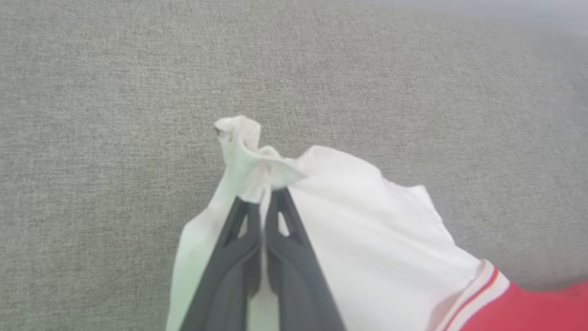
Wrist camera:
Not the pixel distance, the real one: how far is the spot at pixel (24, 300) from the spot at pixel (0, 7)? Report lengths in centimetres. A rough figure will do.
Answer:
17 centimetres
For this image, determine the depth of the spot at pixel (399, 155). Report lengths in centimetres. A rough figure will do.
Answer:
23 centimetres
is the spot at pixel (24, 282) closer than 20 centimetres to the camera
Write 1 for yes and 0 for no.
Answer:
1
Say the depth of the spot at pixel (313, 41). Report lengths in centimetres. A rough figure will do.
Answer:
25 centimetres
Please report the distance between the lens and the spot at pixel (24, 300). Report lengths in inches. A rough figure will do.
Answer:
6 inches
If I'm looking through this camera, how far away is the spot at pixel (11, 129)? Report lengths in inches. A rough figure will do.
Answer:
6 inches
